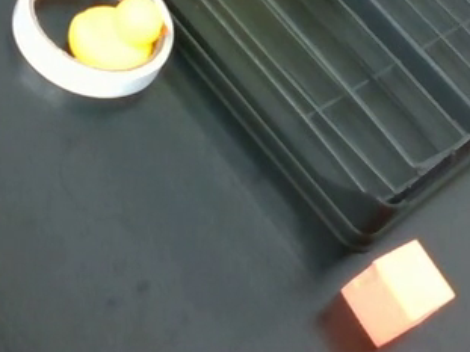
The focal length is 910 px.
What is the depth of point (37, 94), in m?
0.508
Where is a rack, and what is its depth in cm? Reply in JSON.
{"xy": [325, 32], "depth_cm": 63.2}
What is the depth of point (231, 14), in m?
0.585
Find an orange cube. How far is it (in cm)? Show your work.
Position in the image: (402, 287)
Opposite edges: (356, 319), (435, 266)
Size in the image = sqrt((435 - 356)^2 + (319 - 266)^2) = 95 px
True size: about 5.3 cm
Depth = focal length * true size / size in the image = 910 * 5.3 / 95 = 50.8 cm
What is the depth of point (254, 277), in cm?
49.9
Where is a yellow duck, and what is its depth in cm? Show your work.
Position in the image: (111, 38)
Opposite edges: (69, 49), (161, 24)
Size in the image = sqrt((161 - 69)^2 + (49 - 24)^2) = 95 px
True size: about 5.4 cm
Depth = focal length * true size / size in the image = 910 * 5.4 / 95 = 51.7 cm
